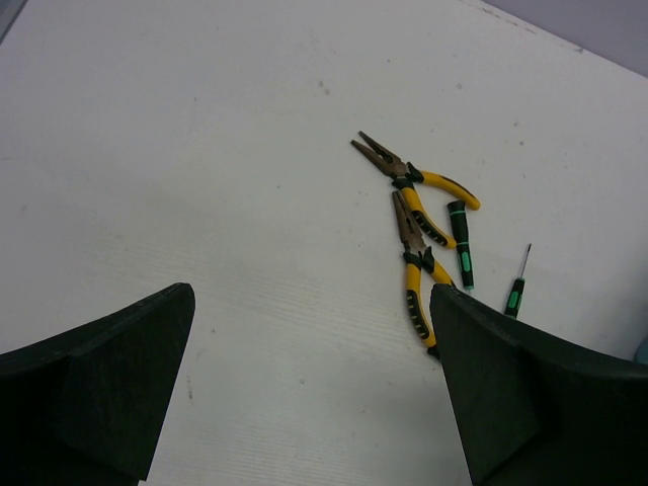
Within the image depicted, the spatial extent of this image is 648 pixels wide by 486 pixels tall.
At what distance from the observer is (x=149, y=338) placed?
113mm

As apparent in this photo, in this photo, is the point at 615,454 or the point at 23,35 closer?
the point at 615,454

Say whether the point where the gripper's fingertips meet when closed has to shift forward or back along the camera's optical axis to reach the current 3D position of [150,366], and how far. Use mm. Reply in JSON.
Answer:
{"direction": "back", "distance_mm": 35}

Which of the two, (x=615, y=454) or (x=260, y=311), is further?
(x=260, y=311)

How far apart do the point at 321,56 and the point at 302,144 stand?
0.391 ft

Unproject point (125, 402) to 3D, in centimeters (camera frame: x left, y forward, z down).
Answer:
(5.2, 10.0, 3.9)

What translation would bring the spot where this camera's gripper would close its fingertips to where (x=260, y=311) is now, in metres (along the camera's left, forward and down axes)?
(0.054, 0.212, 0.041)

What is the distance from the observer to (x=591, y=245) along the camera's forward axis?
1.604ft

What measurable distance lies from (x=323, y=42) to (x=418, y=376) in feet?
1.265

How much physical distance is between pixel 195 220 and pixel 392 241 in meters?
0.197

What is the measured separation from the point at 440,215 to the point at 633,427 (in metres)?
0.399

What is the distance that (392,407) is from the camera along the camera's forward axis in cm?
37.0

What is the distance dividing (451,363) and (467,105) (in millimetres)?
446

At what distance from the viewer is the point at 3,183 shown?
1.092 ft

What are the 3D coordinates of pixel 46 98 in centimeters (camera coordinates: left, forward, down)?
(25.9, 36.0, -13.8)

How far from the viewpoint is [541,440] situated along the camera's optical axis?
74 mm

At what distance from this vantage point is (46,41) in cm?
37.4

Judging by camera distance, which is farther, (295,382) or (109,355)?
(295,382)

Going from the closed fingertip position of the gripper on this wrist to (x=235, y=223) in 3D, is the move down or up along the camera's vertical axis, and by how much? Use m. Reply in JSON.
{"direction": "up", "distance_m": 0.040}

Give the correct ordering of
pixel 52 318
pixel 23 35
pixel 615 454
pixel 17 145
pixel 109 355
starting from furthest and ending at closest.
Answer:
pixel 23 35, pixel 17 145, pixel 52 318, pixel 109 355, pixel 615 454

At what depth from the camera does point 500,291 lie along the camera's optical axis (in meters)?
0.436

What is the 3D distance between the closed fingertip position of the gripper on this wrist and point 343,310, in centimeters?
23.8

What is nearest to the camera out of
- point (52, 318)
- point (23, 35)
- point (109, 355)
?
point (109, 355)

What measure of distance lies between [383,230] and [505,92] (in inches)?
10.91

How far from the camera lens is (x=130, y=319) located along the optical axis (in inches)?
4.10

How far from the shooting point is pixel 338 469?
344 millimetres

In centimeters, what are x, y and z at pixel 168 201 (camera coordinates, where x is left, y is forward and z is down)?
(14.7, 36.5, -4.3)
